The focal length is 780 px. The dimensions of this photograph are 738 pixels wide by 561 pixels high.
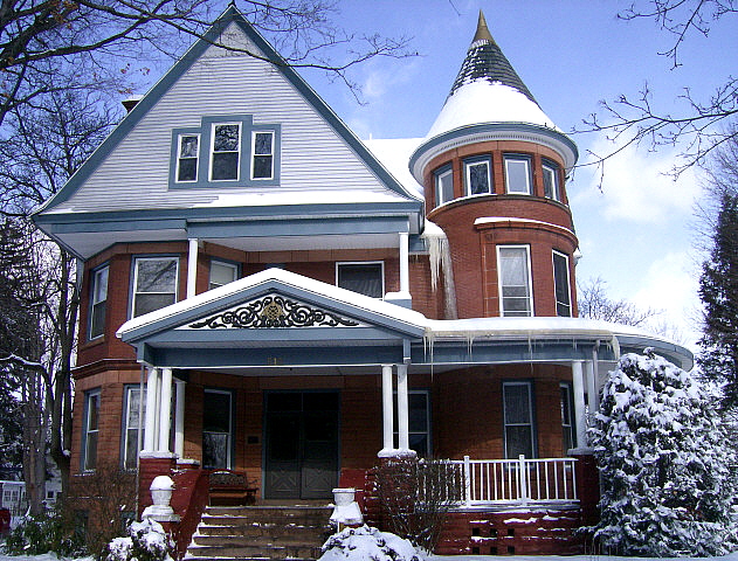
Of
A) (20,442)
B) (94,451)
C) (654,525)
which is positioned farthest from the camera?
(20,442)

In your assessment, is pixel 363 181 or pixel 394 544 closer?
pixel 394 544

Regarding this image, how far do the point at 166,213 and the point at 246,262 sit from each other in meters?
2.26

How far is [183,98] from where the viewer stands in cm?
1833

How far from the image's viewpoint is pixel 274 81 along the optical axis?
18.3 metres

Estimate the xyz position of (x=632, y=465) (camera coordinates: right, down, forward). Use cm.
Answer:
(420, 296, 1241)

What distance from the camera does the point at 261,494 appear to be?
1684 cm

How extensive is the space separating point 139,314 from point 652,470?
10.9 metres

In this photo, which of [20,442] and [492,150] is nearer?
[492,150]

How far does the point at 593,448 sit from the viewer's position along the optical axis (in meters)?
13.4

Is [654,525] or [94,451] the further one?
[94,451]

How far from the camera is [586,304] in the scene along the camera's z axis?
139 ft

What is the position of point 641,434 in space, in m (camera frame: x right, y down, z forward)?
(4.40, 2.49, 12.59)

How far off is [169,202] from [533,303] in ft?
28.0

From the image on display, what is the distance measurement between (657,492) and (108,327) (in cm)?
1157

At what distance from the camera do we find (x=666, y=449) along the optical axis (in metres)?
12.4

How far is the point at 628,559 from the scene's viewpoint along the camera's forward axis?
1152cm

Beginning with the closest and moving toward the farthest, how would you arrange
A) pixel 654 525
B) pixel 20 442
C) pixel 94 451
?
pixel 654 525 → pixel 94 451 → pixel 20 442

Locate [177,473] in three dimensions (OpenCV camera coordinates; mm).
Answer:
(-3420, 3451, 13883)

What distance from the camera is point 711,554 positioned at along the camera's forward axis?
12.1 meters

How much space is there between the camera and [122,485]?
508 inches

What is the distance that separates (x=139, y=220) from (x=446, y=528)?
915 cm

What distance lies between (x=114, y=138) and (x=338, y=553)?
12412mm
